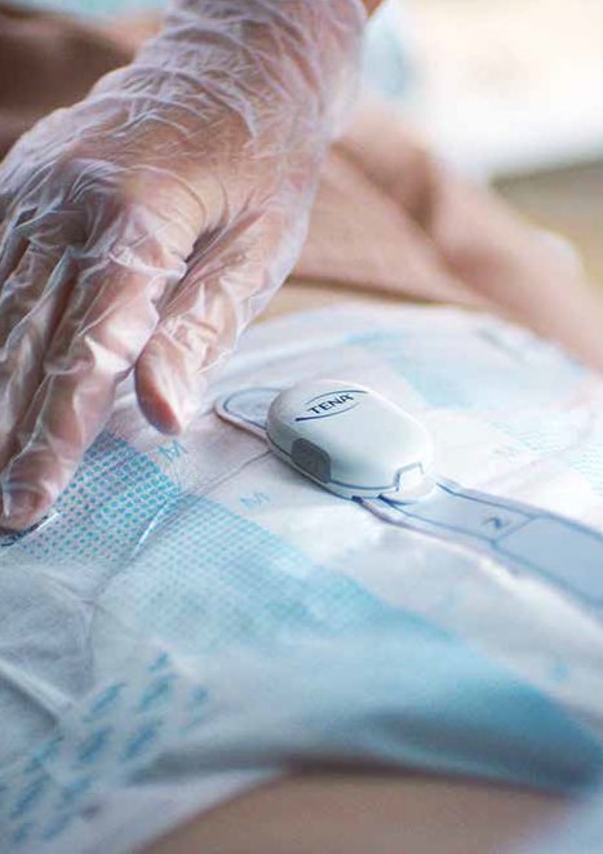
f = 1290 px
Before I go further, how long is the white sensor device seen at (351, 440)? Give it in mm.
63

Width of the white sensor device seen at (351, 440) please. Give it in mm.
38

